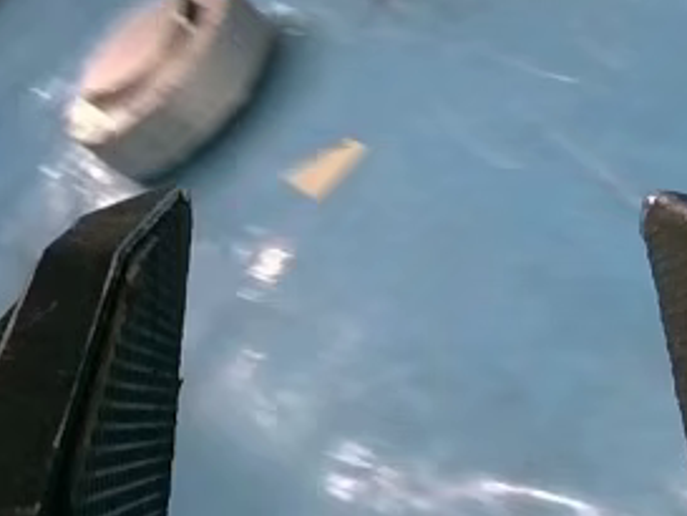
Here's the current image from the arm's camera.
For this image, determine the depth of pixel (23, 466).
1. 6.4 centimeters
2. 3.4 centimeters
1. 6.4 centimeters
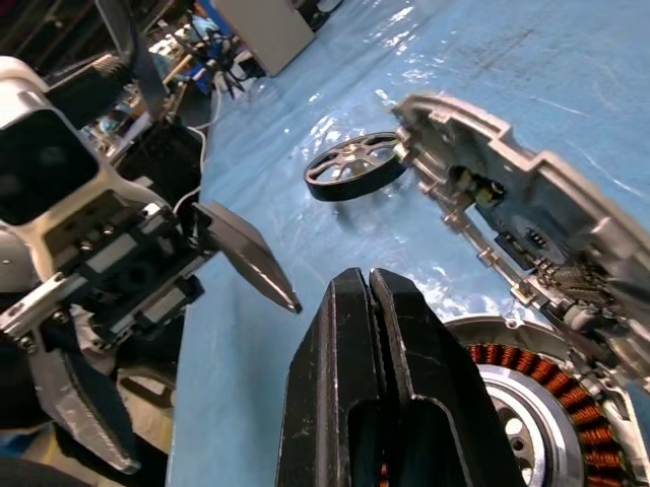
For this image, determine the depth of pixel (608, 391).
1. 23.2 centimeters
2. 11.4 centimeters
2. 11.4 centimeters
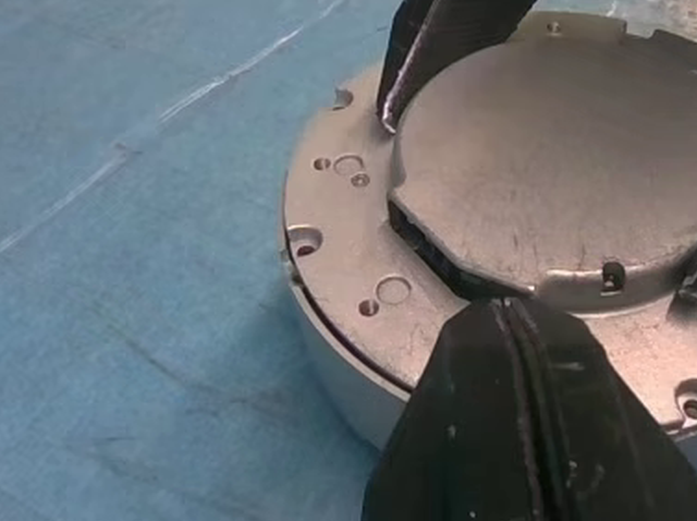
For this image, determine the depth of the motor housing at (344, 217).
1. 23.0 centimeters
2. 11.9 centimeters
2. 11.9 centimeters
